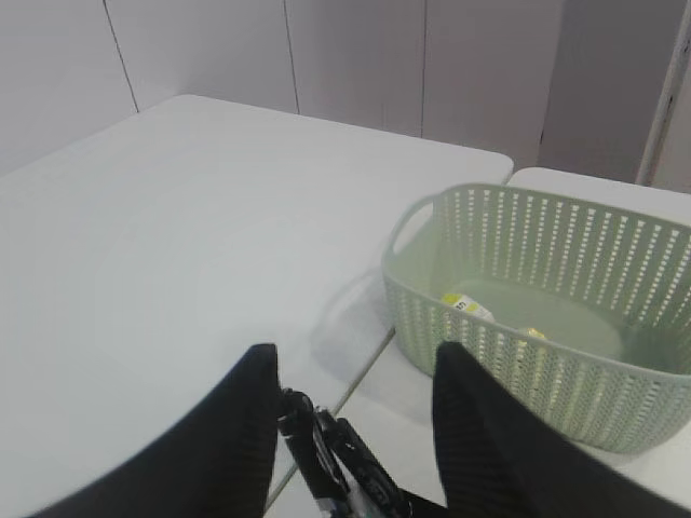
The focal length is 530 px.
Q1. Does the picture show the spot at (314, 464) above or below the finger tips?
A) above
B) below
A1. B) below

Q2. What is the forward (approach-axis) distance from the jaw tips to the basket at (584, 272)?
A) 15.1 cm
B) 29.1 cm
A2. B) 29.1 cm

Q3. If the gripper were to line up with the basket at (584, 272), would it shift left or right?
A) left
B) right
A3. B) right

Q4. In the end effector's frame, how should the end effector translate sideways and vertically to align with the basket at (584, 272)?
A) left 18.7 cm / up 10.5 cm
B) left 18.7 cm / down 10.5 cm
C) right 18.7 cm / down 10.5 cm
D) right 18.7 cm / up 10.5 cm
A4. C) right 18.7 cm / down 10.5 cm

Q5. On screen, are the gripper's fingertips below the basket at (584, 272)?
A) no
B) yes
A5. B) yes

